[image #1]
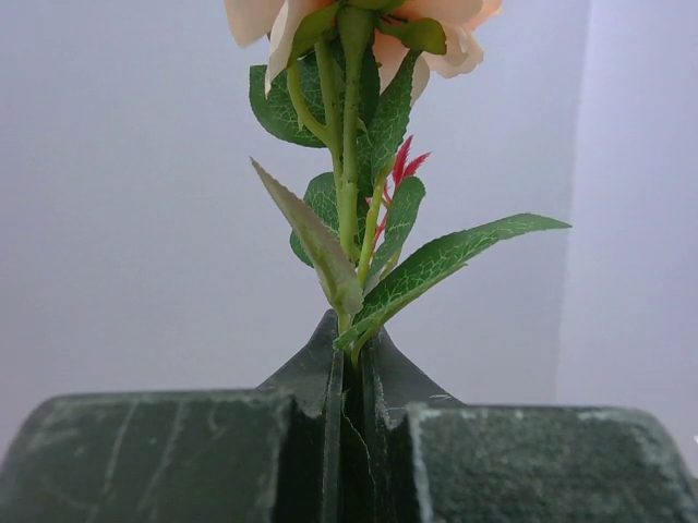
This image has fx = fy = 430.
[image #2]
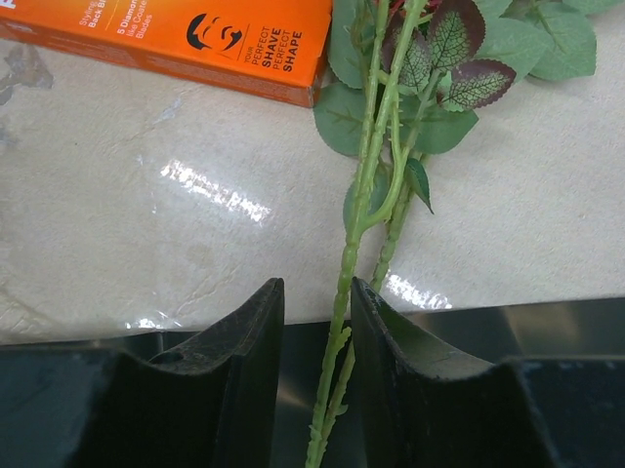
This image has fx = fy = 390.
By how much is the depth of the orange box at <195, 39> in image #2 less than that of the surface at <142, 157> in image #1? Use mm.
243mm
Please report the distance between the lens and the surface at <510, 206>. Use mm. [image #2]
184mm
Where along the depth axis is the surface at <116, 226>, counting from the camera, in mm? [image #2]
194mm
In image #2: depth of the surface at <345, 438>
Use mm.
179mm
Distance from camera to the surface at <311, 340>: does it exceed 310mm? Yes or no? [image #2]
No
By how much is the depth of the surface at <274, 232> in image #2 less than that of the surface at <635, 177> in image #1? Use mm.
296mm
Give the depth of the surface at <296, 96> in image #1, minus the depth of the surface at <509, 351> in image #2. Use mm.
-51mm
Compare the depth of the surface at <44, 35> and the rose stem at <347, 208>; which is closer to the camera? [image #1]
The rose stem at <347, 208>
